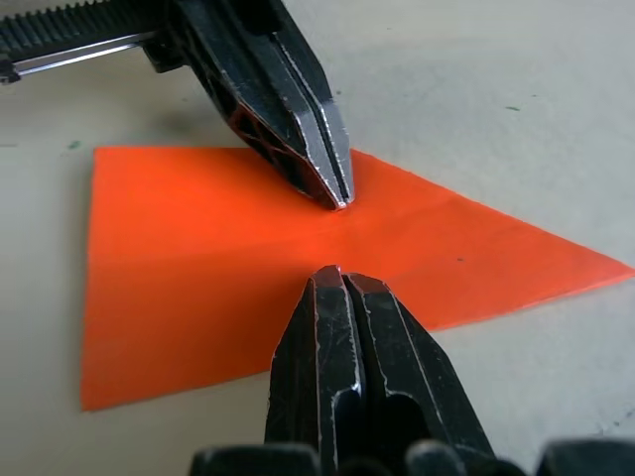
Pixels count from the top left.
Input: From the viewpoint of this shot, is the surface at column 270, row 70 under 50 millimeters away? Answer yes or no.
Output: No
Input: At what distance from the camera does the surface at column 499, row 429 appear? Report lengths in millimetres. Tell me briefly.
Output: Depth: 90 millimeters.
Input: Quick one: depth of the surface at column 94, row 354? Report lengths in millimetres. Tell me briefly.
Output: That's 92 millimeters.
